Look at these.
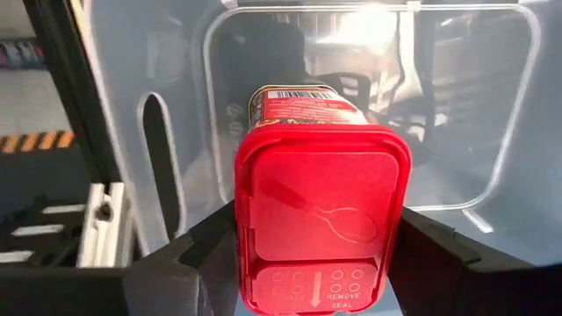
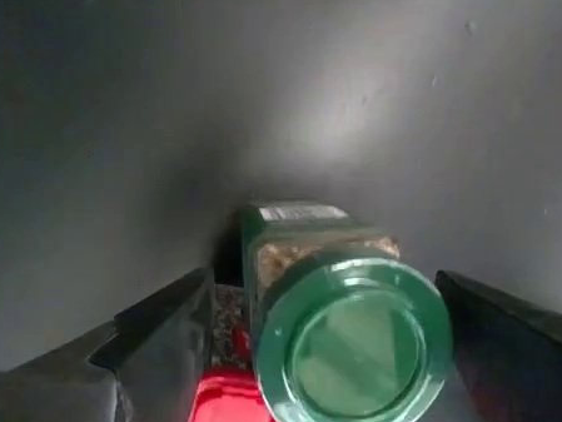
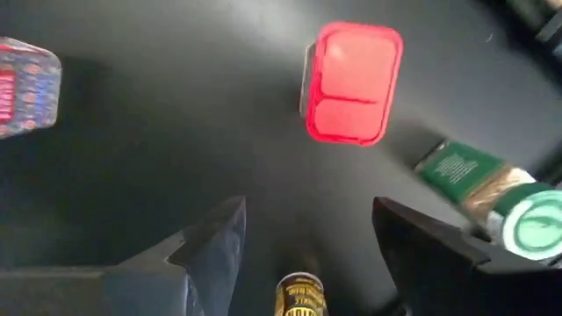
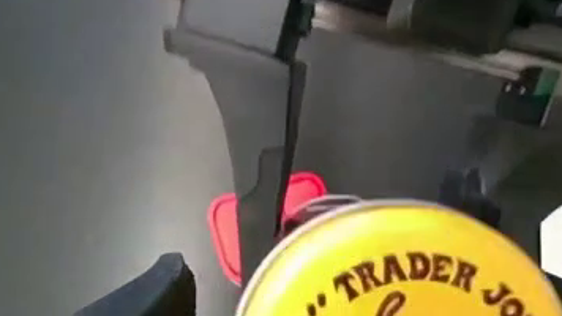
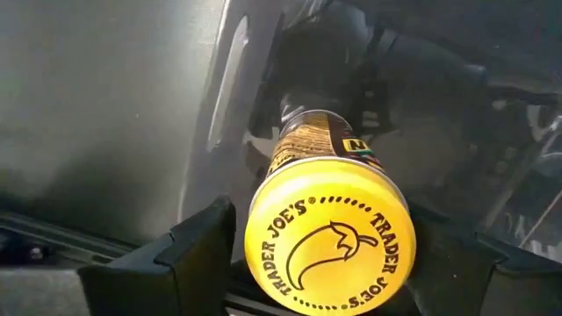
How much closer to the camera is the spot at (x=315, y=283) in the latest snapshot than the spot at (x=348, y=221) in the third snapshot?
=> 0.20 m.
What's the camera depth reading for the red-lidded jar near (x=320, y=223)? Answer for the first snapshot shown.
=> 0.08 m.
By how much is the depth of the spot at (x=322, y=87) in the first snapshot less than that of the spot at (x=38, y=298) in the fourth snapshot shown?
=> 0.18 m.
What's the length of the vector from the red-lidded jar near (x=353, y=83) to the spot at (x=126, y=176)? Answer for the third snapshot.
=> 0.23 m.
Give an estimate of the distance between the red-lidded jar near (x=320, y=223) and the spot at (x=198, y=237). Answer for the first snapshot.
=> 0.03 m.
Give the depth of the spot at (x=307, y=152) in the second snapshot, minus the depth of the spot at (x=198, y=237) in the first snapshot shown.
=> 0.12 m.
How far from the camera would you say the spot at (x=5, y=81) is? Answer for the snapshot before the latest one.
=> 0.37 m.
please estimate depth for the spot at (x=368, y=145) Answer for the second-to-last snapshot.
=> 0.38 m.
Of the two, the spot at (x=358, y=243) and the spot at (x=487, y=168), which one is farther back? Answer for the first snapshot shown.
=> The spot at (x=487, y=168).
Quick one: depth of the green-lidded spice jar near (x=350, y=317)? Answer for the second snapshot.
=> 0.08 m.
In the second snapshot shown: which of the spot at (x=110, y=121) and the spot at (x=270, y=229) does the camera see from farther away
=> The spot at (x=110, y=121).
